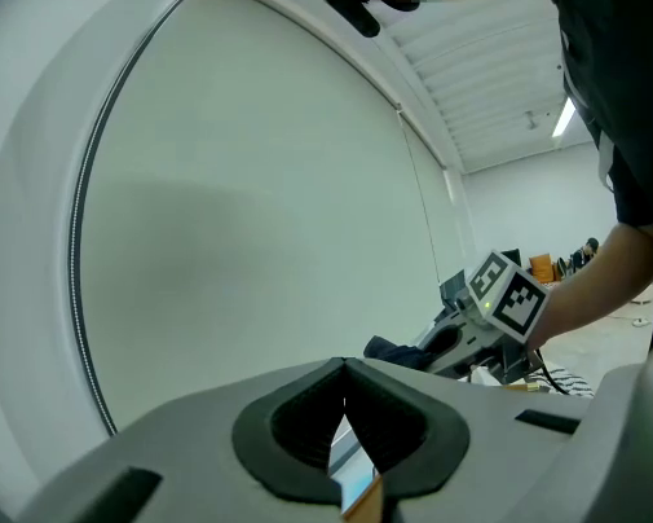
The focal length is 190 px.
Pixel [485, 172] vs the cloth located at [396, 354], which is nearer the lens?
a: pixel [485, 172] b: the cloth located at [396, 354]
b
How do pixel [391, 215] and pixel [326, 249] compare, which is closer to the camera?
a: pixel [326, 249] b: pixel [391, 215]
a
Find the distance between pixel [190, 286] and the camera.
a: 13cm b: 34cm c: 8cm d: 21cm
b
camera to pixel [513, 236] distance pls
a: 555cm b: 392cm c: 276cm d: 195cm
c
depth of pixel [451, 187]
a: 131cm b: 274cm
b
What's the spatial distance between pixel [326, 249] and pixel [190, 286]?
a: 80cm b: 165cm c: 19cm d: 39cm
d
